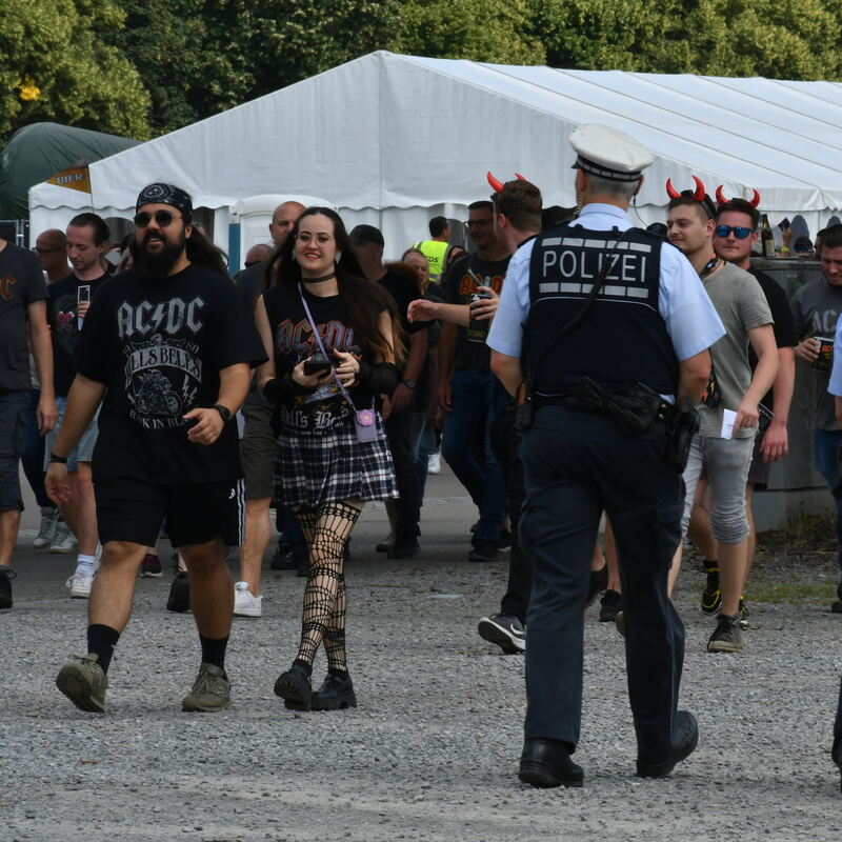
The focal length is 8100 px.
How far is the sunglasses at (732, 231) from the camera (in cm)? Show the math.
Endpoints: (715, 230), (753, 234)
Actual size ≈ 16.3 cm
Size in the image = √((753 - 715)² + (234 - 230)²) = 38 px
Distance from the camera = focal length · actual size / size in the image = 8100 · 16.3 / 38 = 3474.5 cm
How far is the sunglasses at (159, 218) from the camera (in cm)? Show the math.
Endpoints: (134, 219), (175, 217)
Actual size ≈ 14.0 cm
Size in the image = √((175 - 134)² + (219 - 217)²) = 41 px
Distance from the camera = focal length · actual size / size in the image = 8100 · 14.0 / 41 = 2765.9 cm
